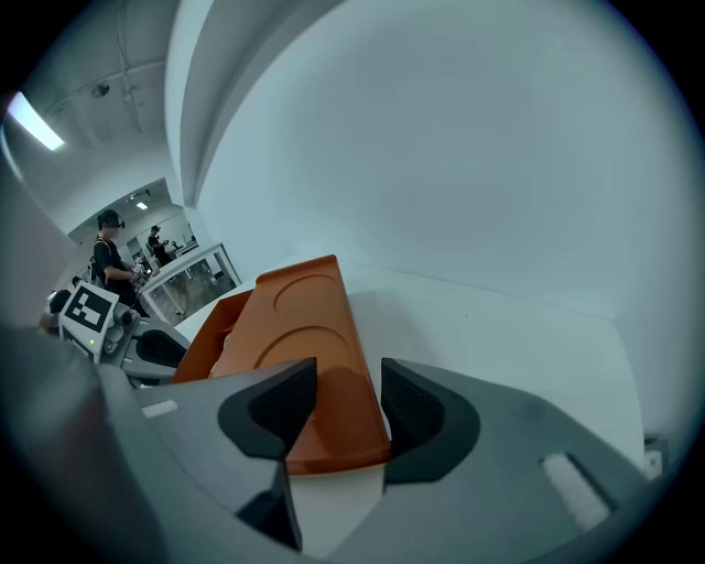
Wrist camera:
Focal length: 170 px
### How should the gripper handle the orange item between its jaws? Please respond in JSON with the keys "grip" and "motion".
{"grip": "Close both jaws gently on the edge nearest the gripper, without squeezing hard enough to bend it.", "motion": "Move it slowly and steadily, keeping it clear of the wall."}

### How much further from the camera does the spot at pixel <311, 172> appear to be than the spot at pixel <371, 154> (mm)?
97 millimetres

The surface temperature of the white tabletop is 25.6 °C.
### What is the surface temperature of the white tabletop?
The surface temperature of the white tabletop is 25.6 °C.

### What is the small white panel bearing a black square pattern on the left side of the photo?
A fiducial marker

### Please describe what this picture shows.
A fisheye view from a gripper shows its two black-tipped jaws around the edge of an orange lid-like piece above a white surface, with another marked device at the left and people standing in the background.

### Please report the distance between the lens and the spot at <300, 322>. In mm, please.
138 millimetres

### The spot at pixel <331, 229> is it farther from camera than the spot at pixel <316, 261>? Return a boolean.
true

